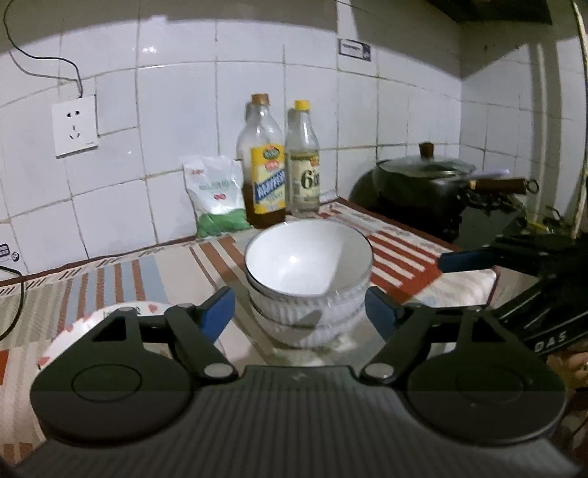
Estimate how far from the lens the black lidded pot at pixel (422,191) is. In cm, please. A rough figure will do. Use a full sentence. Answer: The z-distance from the camera to the black lidded pot at pixel (422,191) is 54 cm.
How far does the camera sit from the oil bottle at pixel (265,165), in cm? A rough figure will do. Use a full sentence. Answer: The depth at the oil bottle at pixel (265,165) is 50 cm.
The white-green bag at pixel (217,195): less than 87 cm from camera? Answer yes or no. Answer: Yes.
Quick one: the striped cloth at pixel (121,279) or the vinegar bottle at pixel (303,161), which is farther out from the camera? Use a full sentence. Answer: Of the vinegar bottle at pixel (303,161) and the striped cloth at pixel (121,279), the more remote from the camera is the vinegar bottle.
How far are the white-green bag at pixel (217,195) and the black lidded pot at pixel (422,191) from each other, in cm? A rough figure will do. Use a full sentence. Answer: distance from the white-green bag at pixel (217,195) to the black lidded pot at pixel (422,191) is roughly 42 cm
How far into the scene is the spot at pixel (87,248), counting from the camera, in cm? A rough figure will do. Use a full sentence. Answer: The spot at pixel (87,248) appears at a camera distance of 41 cm.
